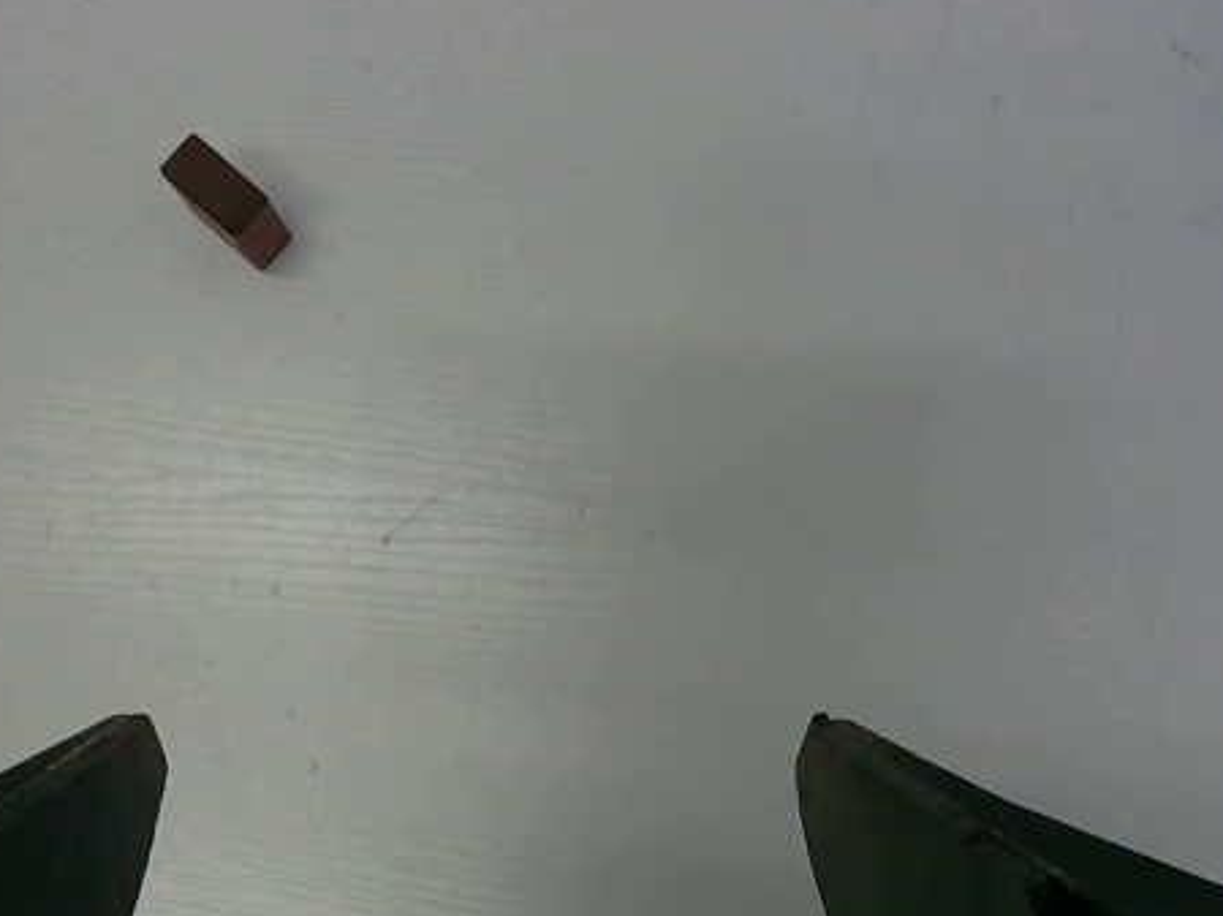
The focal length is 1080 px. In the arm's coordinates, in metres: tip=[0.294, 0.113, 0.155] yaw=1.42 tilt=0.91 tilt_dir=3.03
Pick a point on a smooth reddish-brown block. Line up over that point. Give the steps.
Smooth reddish-brown block: at (224, 199)
Going straight down, the gripper lands at: (510, 694)
Error right in the picture ~ -0.076 m
Error up in the picture ~ 0.133 m
Picture right, in the arm's axes = (cos(yaw), sin(yaw)) = (cos(1.42), sin(1.42)) = (0.150, 0.989)
Picture up, in the arm's axes = (-sin(yaw), cos(yaw)) = (-0.989, 0.150)
Move = error right * picture right + error up * picture up = -0.076 * (0.150, 0.989) + 0.133 * (-0.989, 0.150) = (-0.143, -0.055) m
New position = tip + move = (0.294, 0.113) + (-0.143, -0.055) = (0.151, 0.058) m
Length of the move = sqrt((-0.143)**2 + (-0.055)**2) = 0.153 m
Lined up to begin with (within 0.02 m)? 0.153 >= 0.02, so no
